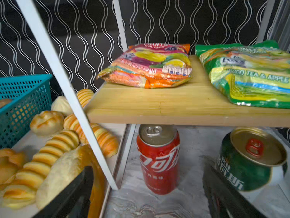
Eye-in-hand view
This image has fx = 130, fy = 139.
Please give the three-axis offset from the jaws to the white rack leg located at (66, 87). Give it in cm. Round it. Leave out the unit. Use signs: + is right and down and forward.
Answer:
[-8, -4, +6]
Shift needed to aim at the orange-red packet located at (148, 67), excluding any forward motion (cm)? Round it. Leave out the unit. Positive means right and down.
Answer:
[+0, -4]
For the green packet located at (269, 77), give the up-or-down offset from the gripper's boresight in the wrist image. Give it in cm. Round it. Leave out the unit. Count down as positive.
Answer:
-5
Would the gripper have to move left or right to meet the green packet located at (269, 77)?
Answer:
right
